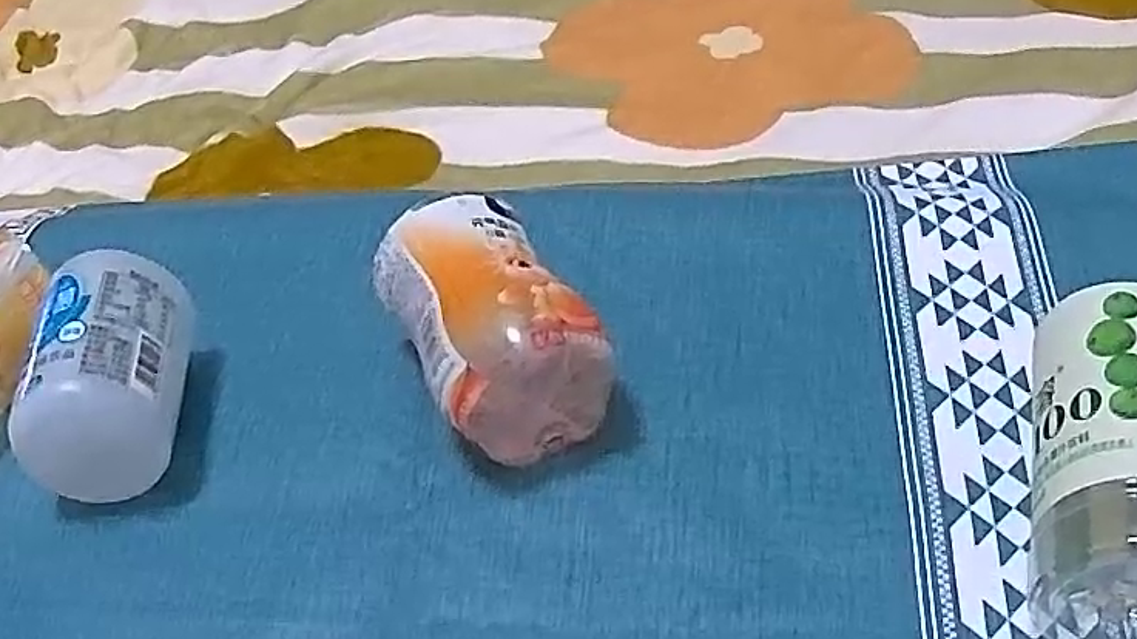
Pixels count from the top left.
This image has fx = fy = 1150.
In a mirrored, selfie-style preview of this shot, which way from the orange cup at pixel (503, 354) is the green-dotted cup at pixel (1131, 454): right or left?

left

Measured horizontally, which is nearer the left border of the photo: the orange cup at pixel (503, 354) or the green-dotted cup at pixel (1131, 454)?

the orange cup

